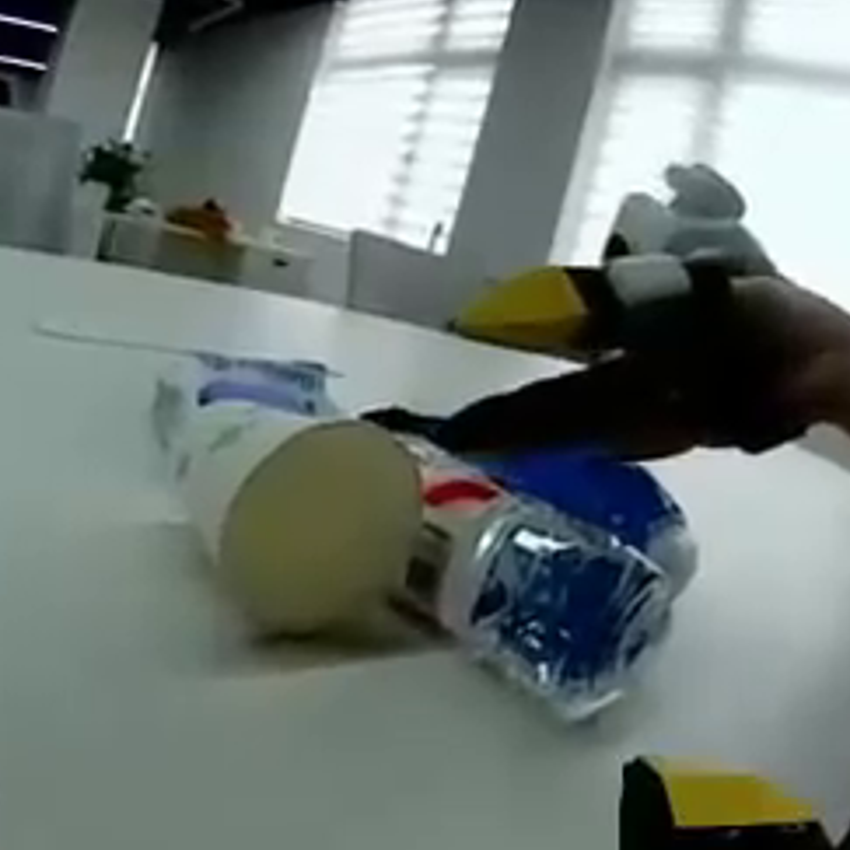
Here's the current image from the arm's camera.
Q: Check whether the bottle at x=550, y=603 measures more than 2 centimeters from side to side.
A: yes
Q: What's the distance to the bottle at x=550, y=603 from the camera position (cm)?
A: about 23.2 centimeters
